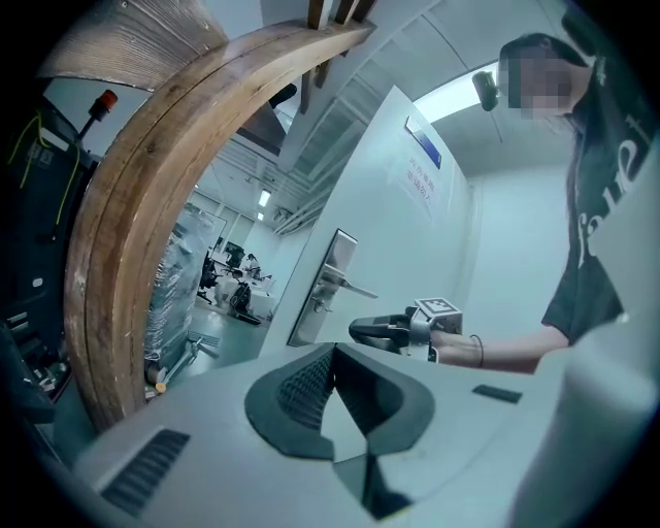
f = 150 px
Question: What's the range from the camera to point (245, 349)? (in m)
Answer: 1.526

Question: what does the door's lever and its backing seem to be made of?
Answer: shiny metal

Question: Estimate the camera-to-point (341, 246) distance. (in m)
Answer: 0.409

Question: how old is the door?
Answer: can't tell from the photo

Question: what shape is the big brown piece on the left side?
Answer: it's a curved arch that bends up and over to the right.

